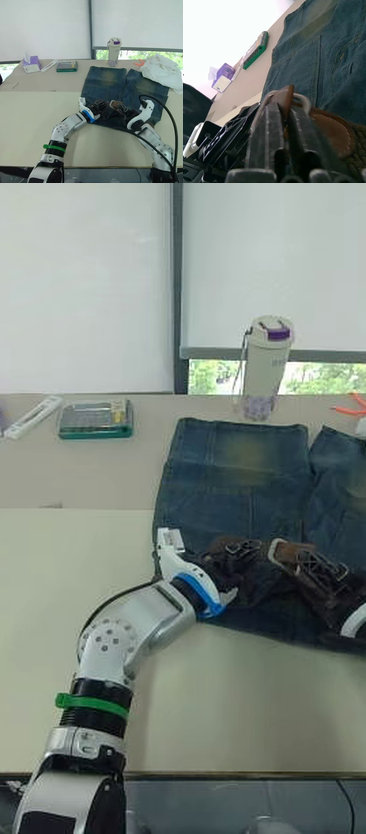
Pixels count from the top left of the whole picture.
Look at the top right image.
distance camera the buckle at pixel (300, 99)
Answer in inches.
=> 4.3 in.
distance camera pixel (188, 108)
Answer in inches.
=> 39.0 in.
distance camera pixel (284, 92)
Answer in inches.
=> 4.0 in.
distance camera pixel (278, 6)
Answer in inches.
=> 28.8 in.
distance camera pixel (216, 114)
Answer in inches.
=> 24.4 in.
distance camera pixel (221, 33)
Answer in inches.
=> 35.8 in.
